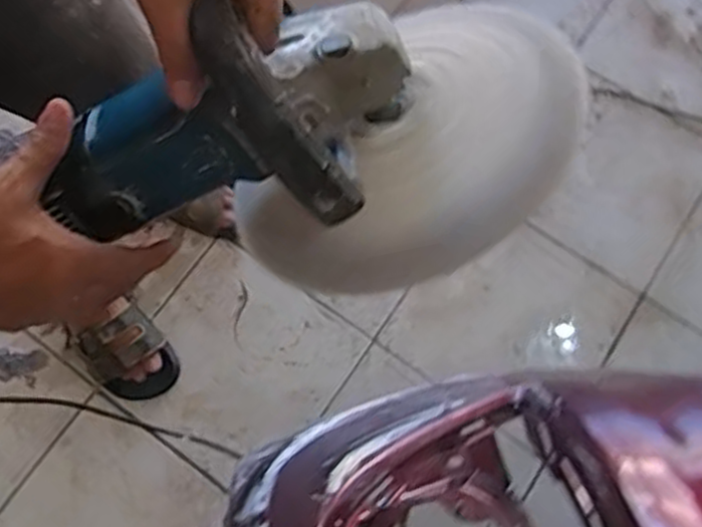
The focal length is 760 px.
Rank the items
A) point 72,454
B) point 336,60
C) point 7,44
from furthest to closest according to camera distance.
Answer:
point 72,454 > point 7,44 > point 336,60

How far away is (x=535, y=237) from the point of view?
1.22 meters

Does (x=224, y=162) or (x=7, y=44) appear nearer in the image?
(x=224, y=162)

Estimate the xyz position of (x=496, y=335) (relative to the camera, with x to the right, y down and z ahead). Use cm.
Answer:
(21.8, 10.5, 117.9)

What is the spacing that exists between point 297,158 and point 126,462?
862 millimetres

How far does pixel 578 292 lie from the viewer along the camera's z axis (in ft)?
3.92

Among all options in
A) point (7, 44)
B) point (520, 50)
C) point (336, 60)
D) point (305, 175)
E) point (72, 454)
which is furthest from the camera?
point (72, 454)

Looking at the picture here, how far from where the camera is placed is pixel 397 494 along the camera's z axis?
1.904 feet

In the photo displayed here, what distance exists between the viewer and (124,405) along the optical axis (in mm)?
1131

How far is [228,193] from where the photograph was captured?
3.930 feet

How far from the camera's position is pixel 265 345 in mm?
1172

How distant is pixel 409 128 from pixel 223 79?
163mm

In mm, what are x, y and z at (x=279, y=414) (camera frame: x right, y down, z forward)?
(-106, 218, 1139)

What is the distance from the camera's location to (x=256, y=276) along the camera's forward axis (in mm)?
1197

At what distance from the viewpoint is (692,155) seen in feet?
4.12

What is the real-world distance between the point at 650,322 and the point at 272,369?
57.7cm

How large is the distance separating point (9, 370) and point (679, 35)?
1.22 metres

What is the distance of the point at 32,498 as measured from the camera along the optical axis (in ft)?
3.60

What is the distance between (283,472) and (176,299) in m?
0.63

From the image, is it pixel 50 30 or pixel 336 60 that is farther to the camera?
pixel 50 30

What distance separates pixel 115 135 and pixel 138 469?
75.1 cm

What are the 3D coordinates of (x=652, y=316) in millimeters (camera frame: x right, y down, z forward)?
(456, 77, 1190)

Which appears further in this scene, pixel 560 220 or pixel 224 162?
pixel 560 220
